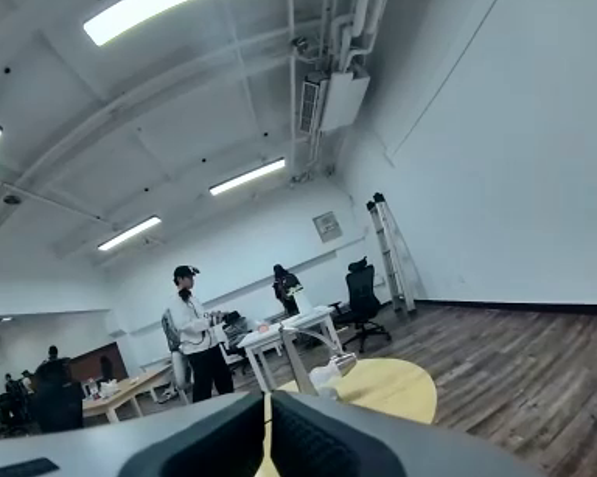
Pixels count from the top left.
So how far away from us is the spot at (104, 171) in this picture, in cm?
Looks like 267.5 cm.
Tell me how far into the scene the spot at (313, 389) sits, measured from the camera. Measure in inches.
Roughly 21.4 in from the viewpoint.
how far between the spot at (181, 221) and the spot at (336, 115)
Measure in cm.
Just about 362.4 cm.
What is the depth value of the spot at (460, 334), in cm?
Looks like 204.2 cm.
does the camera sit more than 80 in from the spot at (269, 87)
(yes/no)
Yes.
